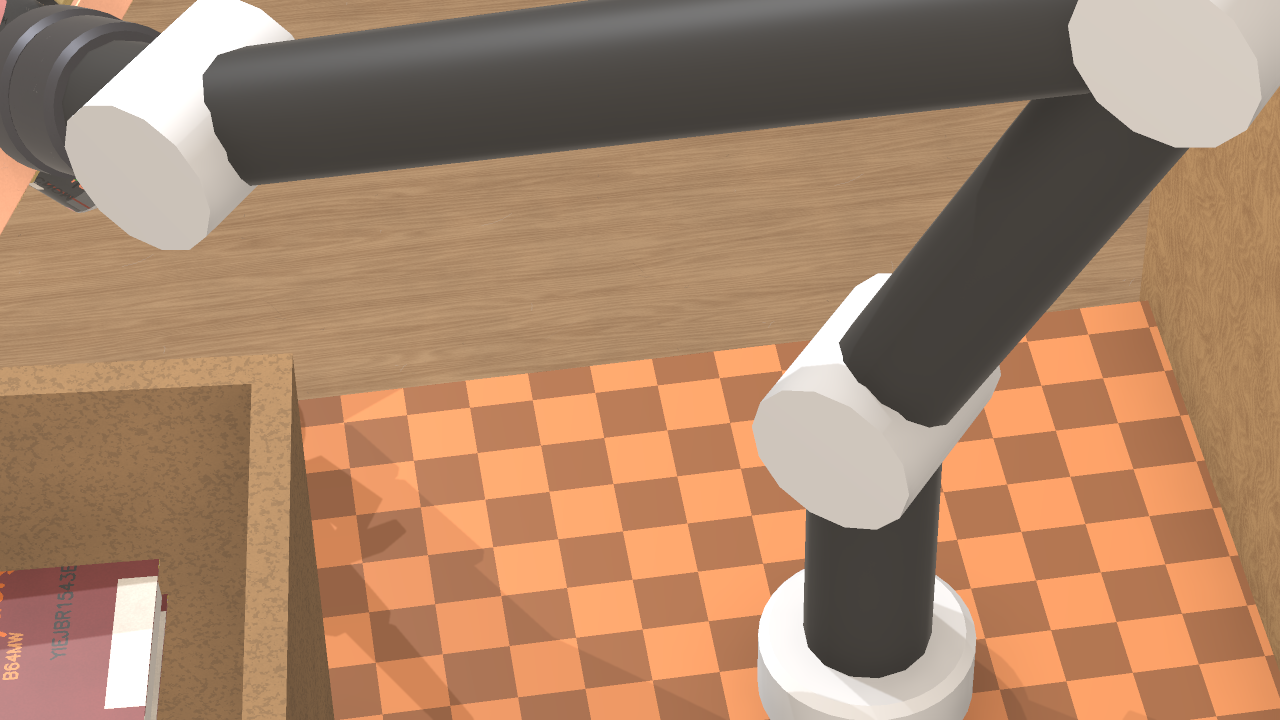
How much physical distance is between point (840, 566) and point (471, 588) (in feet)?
0.615

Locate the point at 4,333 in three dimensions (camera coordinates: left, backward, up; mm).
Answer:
(450, -2651, 19)

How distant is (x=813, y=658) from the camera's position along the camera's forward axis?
143.2cm

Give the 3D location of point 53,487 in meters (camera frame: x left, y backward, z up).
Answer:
(0.206, -1.312, -0.045)

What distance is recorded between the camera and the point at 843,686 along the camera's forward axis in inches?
55.99

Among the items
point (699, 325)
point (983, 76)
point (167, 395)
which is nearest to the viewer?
point (983, 76)

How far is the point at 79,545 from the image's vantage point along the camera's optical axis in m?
1.334

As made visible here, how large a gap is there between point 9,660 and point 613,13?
30.3 cm

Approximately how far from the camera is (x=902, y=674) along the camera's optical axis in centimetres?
142.6

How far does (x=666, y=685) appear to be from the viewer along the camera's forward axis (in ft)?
4.820

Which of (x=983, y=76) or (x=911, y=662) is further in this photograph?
(x=911, y=662)

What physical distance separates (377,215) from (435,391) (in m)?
1.157

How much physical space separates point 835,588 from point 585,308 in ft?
4.183

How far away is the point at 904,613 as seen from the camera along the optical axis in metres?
1.403

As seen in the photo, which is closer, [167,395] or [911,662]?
[167,395]

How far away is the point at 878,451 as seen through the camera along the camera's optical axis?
1.314 m

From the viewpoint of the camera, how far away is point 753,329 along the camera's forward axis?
8.668 feet

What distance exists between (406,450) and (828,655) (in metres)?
0.230

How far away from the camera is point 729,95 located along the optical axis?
1210 mm

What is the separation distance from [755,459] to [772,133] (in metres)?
1.252

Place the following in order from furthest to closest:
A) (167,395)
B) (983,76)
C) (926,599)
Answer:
(926,599) > (167,395) > (983,76)

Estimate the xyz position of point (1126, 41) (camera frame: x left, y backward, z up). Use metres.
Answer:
(-0.147, -1.127, 0.096)
